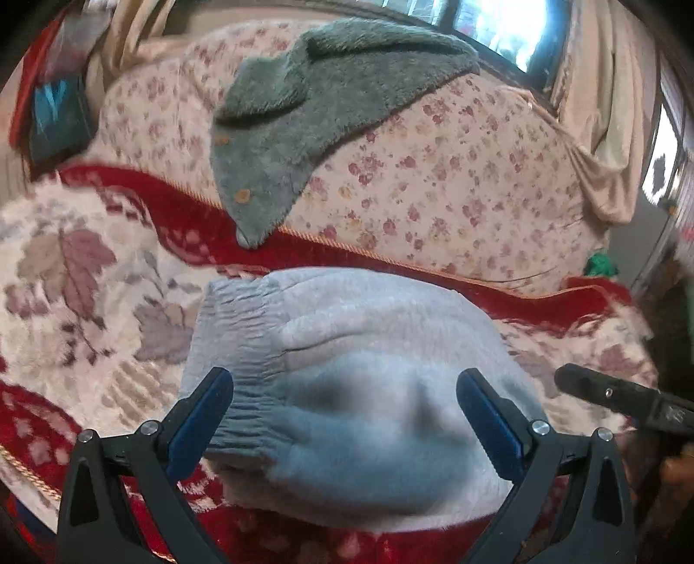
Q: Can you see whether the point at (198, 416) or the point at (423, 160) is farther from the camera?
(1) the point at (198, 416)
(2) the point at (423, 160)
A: (2)
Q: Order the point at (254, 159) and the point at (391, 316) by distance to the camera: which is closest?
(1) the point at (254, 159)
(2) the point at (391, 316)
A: (2)
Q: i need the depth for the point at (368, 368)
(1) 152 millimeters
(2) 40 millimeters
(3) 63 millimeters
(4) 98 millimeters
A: (1)
